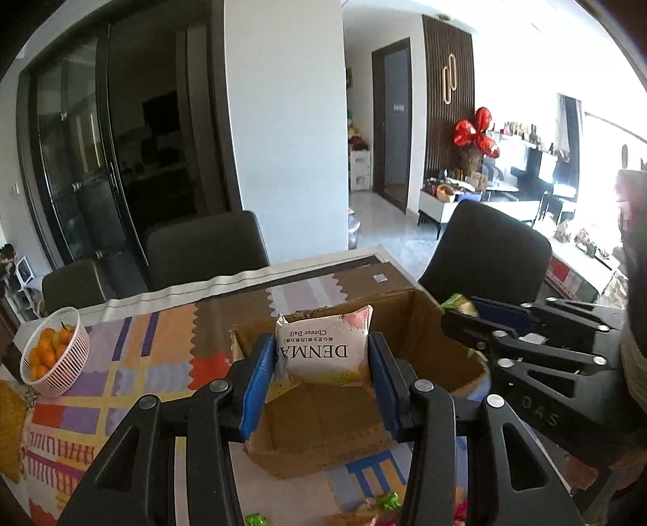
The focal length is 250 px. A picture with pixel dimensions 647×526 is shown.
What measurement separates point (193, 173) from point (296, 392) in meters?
1.472

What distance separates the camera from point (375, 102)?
2.873m

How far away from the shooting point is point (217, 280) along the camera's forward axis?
59.3 cm

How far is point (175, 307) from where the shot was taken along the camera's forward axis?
509mm

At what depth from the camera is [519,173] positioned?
2.584 metres

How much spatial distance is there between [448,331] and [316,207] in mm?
1324

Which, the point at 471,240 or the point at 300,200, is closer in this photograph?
the point at 471,240

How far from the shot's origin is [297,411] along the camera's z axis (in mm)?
304

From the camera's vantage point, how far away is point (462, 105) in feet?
6.308

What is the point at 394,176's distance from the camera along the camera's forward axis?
341.9 cm

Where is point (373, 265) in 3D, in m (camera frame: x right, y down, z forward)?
(0.128, 0.006, 0.625)

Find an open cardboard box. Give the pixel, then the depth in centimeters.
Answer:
(421, 320), 30.4 centimeters

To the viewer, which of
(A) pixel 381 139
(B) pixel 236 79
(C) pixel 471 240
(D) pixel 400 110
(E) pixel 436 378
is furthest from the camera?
(A) pixel 381 139

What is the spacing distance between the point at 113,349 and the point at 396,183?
12.070ft

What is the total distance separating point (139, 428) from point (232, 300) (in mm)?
511

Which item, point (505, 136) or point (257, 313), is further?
point (505, 136)

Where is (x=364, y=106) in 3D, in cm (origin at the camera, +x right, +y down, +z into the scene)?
(60.3, -231.7, 314.9)

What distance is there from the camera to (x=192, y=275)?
0.663 m
